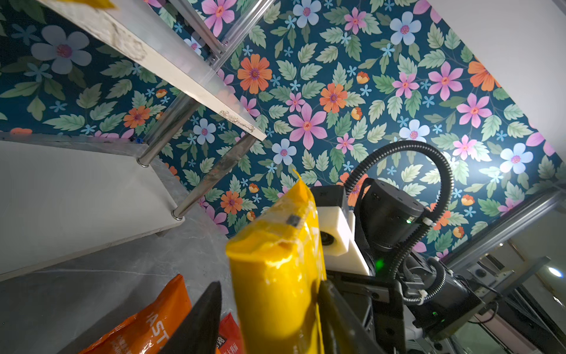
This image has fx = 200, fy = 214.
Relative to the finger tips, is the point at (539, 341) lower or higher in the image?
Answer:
Lower
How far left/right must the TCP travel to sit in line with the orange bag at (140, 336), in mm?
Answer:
Left 189 millimeters
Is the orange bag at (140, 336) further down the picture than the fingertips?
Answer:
Yes
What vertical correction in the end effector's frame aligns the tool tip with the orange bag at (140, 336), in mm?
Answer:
Down 225 millimeters
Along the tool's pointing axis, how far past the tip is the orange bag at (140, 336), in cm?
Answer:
About 9.2 centimeters
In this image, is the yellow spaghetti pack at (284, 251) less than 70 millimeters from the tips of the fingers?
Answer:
Yes
